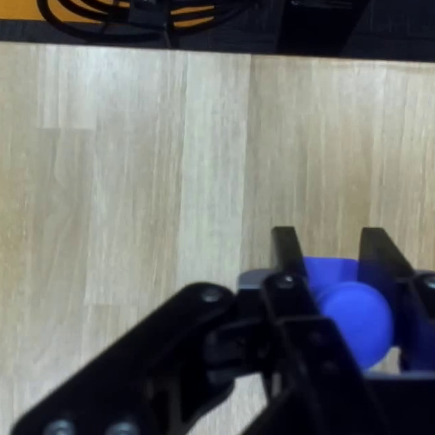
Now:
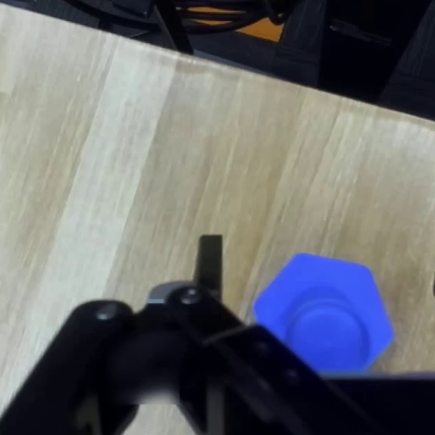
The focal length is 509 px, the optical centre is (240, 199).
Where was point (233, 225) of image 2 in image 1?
[341, 198]
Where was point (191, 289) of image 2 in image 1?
on the gripper
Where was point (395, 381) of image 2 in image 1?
on the gripper
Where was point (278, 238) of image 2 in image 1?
[384, 199]
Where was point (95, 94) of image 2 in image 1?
[179, 110]
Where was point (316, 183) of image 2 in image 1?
[405, 143]
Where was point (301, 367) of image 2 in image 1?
on the gripper
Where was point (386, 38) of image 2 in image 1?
[348, 2]
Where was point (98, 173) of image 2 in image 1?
[202, 183]
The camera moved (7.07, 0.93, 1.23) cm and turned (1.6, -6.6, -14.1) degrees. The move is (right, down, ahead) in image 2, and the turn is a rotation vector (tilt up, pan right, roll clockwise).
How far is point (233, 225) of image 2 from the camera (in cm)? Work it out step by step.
Same point in image 1: (341, 198)
Lens distortion: small
Corrected for the turn = (341, 198) rotated by (-1.6, 6.6, 14.1) degrees = (398, 245)
Shift in x = 398 - 233 = 165 px
Pixels from centre = 398 - 240 = 158 px
Depth = (focal length · move right - pixels from centre · move ahead) / shift = (509 · 7.07 - 158 · 1.23) / 165 = (3598.63 - 194.34) / 165 = 3404.29 / 165 = 20.6 cm
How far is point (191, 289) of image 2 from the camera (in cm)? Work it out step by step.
Same point in image 1: it moves with the camera, so can't triangulate
Depth ≈ 12.2 cm
